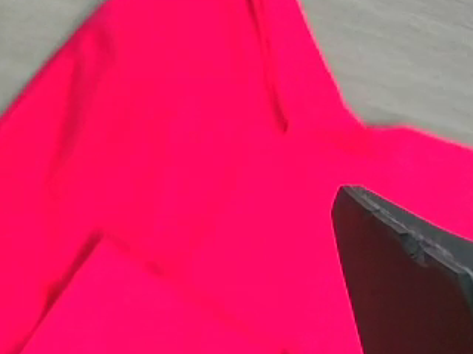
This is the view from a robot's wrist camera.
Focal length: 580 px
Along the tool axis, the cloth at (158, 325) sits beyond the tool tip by 4cm.
